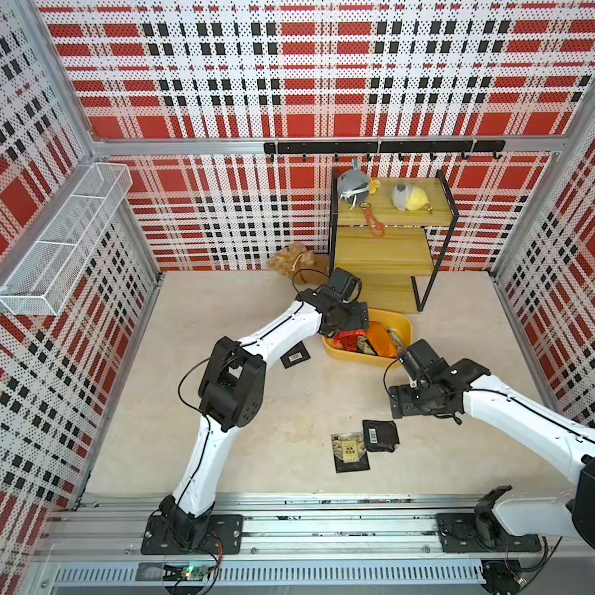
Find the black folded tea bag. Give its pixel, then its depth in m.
(381, 435), 0.882 m
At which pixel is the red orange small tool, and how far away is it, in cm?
(377, 228), 86.2 cm
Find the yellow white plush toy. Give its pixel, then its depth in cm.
(405, 197), 86.6 cm
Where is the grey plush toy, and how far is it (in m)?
(353, 184), 0.870 m
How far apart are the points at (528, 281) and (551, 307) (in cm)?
13.0
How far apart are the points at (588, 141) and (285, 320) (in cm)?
87.1
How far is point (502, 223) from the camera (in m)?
1.134
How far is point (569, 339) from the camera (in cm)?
94.9
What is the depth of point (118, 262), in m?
1.078
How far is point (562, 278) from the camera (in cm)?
97.6
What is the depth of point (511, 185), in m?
1.029
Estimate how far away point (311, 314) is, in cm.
68.8
